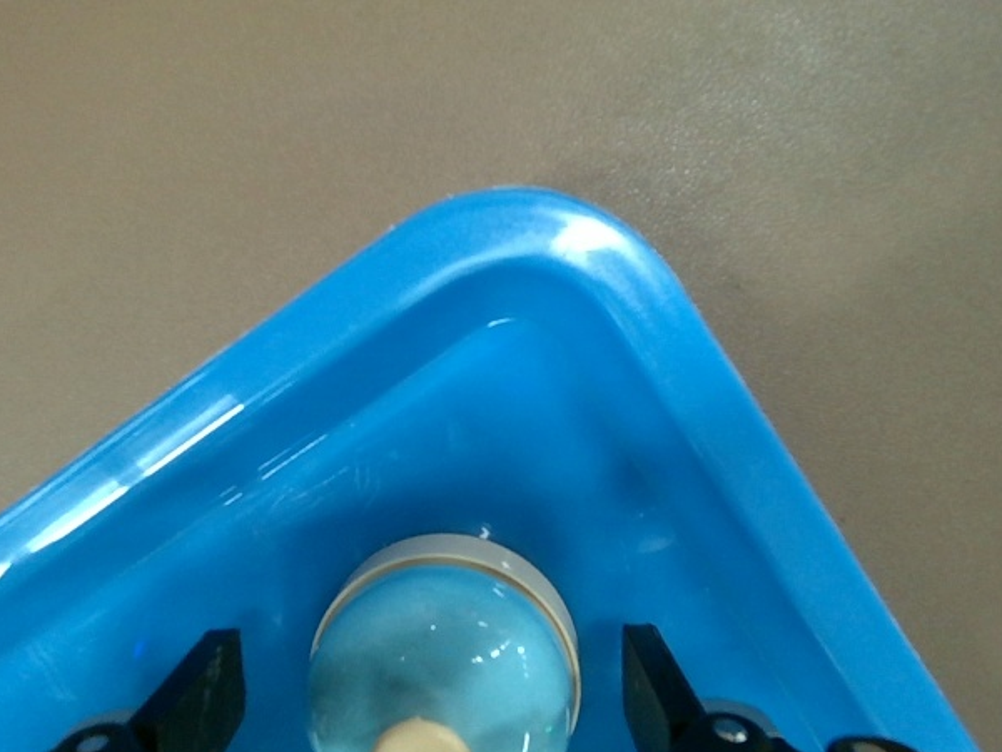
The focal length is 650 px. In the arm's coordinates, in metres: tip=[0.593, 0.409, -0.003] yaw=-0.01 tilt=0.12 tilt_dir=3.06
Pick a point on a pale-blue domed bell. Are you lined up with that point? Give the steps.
Pale-blue domed bell: pixel (456, 711)
Spot straight below the gripper: (432, 639)
Offset right in the image ≈ 0.012 m
Offset up in the image ≈ 0.005 m (as if seen from straight overhead; perspective puts the point's pixel below the landing spot)
Image right, in the arm's axes = (cos(yaw), sin(yaw)) = (cos(-0.01), sin(-0.01)) = (1.000, -0.010)
Image up, in the arm's axes = (-sin(yaw), cos(yaw)) = (0.010, 1.000)
Move = offset right × image right + offset up × image up = 0.012 × (1.000, -0.010) + 0.005 × (0.010, 1.000) = (0.012, 0.005) m
New position = tip + move = (0.593, 0.409) + (0.012, 0.005) = (0.605, 0.414) m
Length of the move = √(0.012² + 0.005²) = 0.013 m
Lined up (within 0.02 m)? 0.013 < 0.02, so yes
